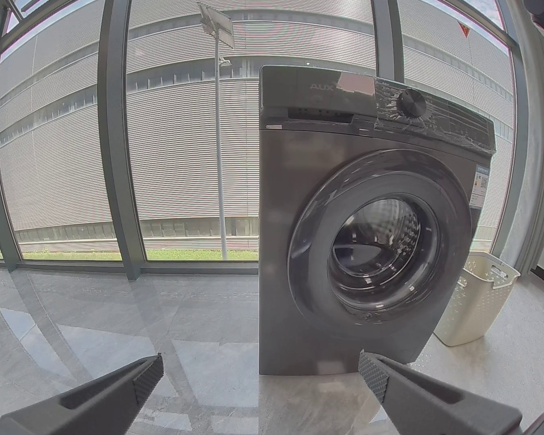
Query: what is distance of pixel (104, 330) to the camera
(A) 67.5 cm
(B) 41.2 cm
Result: (A)
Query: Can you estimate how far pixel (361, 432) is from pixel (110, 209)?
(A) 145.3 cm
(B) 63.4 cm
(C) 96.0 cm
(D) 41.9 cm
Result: (A)
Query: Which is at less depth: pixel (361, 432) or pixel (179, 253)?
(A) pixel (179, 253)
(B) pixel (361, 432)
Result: (B)
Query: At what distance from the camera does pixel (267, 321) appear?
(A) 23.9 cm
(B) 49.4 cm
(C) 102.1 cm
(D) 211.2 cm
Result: (B)
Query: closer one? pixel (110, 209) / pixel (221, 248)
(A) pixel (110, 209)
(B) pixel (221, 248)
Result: (A)
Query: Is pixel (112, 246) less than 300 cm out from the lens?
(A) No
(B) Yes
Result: (B)
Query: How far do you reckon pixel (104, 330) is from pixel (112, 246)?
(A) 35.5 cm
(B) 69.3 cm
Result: (B)
